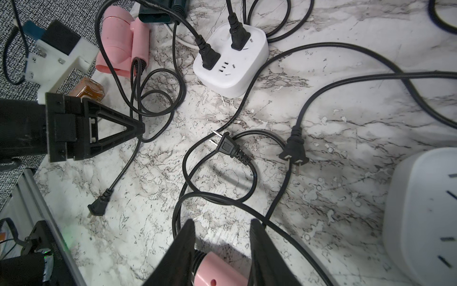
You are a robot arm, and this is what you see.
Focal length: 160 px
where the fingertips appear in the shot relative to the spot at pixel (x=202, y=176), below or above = below
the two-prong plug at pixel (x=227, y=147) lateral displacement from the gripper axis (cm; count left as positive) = -0.5
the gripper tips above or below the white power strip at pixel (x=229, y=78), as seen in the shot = below
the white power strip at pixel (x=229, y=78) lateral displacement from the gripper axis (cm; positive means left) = -0.7
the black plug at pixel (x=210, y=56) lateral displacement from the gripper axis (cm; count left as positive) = 2.0
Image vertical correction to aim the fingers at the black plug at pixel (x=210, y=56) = up
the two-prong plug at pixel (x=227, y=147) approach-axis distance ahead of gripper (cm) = 11.6
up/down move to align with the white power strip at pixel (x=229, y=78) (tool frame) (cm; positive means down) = -5.9
